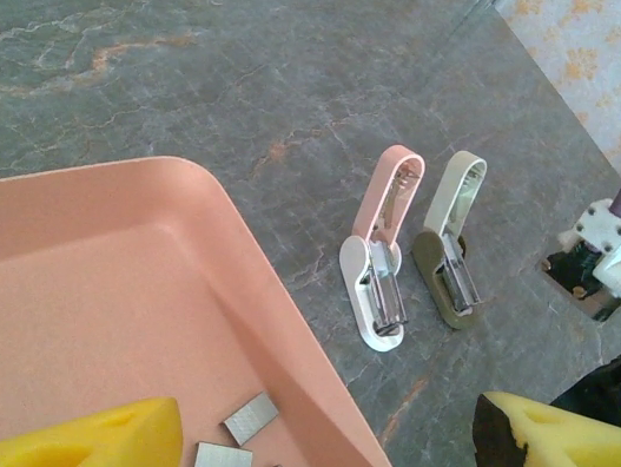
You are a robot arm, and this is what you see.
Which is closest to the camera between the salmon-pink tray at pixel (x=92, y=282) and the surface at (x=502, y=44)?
the salmon-pink tray at pixel (x=92, y=282)
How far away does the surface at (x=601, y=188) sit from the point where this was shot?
roughly 22.5 inches
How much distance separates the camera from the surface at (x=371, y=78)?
roughly 16.5 inches
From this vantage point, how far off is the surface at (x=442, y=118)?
roughly 17.6 inches
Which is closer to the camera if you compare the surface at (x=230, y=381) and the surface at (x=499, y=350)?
the surface at (x=230, y=381)
